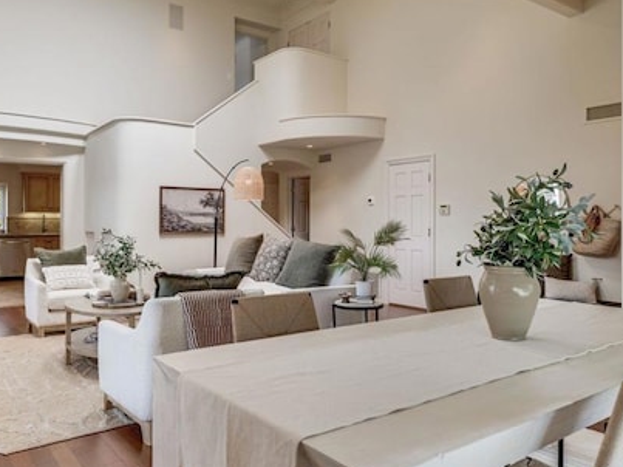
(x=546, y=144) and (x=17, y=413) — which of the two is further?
(x=546, y=144)

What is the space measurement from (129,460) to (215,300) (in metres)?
0.96

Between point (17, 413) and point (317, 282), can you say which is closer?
point (17, 413)

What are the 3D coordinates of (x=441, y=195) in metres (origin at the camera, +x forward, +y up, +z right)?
(7.20, 0.52, 1.76)

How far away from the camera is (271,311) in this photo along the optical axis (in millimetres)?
2226

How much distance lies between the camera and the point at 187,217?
25.3 ft

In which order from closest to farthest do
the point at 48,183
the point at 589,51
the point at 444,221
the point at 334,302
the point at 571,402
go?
the point at 571,402, the point at 334,302, the point at 589,51, the point at 444,221, the point at 48,183

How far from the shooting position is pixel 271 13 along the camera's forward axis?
409 inches

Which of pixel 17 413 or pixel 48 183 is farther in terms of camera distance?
pixel 48 183

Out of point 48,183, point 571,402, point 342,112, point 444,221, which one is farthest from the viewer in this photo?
point 48,183

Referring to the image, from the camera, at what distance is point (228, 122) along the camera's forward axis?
26.7 ft

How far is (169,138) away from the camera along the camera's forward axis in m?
7.56

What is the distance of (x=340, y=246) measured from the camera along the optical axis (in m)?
5.12

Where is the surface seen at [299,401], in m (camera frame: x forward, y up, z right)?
(1.31, -0.41, -0.03)

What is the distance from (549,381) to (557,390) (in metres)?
0.09

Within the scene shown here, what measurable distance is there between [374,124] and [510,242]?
616cm

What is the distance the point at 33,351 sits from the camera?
195 inches

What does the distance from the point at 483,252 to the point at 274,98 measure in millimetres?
6785

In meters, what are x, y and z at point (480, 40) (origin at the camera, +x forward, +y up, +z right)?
(6.77, 2.47, 2.15)

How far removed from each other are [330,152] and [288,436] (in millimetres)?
8078

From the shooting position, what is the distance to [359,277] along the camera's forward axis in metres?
4.76

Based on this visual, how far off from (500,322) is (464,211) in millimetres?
5158

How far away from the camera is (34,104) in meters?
7.77
